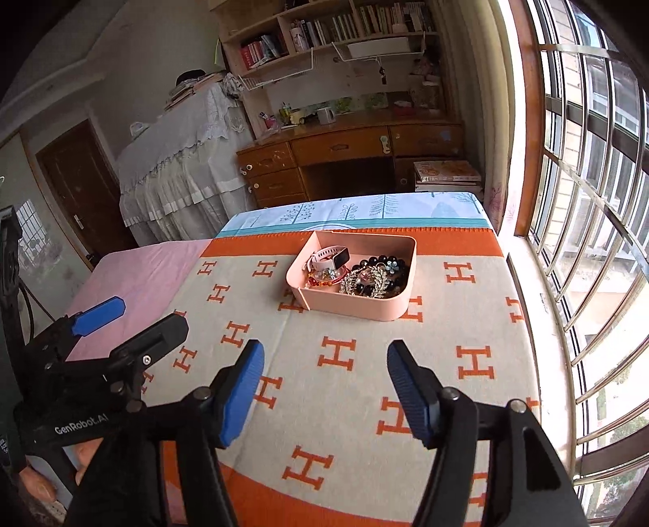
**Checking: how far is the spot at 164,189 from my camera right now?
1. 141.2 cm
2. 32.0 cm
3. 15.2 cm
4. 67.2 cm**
1

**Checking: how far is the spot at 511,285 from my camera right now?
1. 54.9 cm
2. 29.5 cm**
2

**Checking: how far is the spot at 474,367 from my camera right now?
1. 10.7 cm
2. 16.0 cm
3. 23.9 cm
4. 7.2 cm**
3

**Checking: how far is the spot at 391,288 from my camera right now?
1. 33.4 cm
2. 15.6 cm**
1

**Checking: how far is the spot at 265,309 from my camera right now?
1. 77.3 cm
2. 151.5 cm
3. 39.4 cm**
3

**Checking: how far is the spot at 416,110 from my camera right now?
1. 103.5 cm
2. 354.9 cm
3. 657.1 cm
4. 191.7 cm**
1

